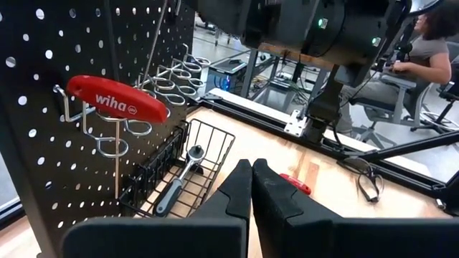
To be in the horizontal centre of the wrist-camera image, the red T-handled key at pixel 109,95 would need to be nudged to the right.
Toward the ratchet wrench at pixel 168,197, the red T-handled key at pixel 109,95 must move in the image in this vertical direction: down.
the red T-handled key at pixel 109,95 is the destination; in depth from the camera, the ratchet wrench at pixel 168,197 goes closer
